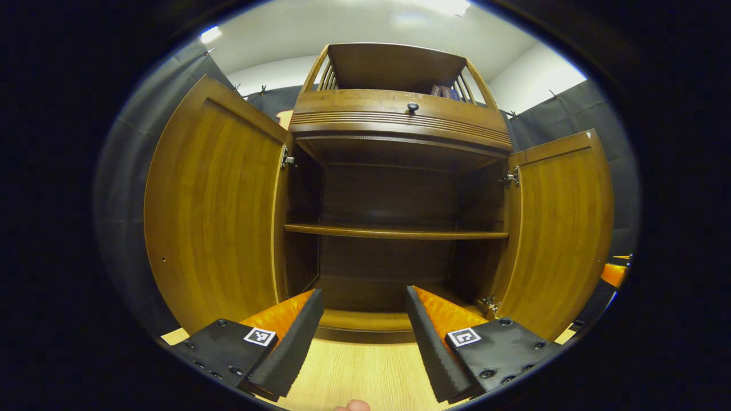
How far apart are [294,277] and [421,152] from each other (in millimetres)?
528

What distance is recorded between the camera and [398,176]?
0.650 metres

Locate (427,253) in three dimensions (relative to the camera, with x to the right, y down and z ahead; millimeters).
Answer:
(244, 201, 664)

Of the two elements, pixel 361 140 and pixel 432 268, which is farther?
pixel 432 268

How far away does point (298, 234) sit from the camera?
490 mm

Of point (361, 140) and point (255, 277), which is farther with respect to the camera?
point (361, 140)

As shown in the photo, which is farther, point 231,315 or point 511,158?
point 511,158

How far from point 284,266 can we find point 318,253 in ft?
0.855

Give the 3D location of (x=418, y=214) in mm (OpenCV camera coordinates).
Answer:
(201, 26, 665)

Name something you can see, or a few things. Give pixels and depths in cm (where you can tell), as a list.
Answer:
- shelf [394,230]
- shoe cabinet [400,123]: 36.9 cm

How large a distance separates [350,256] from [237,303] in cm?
47.3

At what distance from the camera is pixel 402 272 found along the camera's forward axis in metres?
0.674

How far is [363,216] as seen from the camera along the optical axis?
26.36 inches

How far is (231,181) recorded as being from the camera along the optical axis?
0.781 feet

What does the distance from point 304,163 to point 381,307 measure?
530 mm

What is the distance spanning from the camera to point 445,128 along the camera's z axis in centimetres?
36.1

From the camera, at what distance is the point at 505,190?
1.183 feet

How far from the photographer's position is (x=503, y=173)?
363 mm
